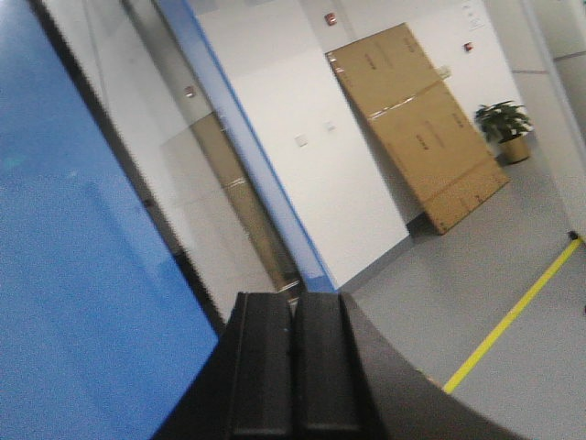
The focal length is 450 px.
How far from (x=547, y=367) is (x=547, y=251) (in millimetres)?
1060

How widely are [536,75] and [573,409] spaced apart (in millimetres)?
1517

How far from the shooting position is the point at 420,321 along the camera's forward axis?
2871 millimetres

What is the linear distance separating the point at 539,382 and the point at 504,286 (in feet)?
2.815

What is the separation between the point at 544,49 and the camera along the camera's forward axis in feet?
6.588

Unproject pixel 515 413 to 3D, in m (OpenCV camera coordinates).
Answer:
(0.927, 0.866, 1.902)

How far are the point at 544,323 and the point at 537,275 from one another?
475 mm

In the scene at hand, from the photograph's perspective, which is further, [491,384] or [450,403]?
[491,384]

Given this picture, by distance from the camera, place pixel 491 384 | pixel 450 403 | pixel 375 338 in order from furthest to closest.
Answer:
pixel 491 384, pixel 375 338, pixel 450 403

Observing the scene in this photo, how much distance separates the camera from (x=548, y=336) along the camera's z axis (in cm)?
220.0

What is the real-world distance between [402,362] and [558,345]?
2.447m

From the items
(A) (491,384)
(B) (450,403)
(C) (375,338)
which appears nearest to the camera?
(B) (450,403)

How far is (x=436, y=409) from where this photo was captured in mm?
70

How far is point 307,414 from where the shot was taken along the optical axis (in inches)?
2.98

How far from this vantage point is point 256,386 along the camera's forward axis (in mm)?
81

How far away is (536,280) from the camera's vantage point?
266.1cm

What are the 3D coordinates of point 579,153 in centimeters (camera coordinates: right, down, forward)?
(131.2, -23.9, 208.9)

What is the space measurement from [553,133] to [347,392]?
9.115 feet

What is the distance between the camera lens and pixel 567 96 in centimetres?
202.2

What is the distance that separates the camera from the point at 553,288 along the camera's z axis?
2521 mm

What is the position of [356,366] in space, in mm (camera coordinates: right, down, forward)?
(12, 30, 85)

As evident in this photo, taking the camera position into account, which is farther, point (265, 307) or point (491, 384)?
point (491, 384)
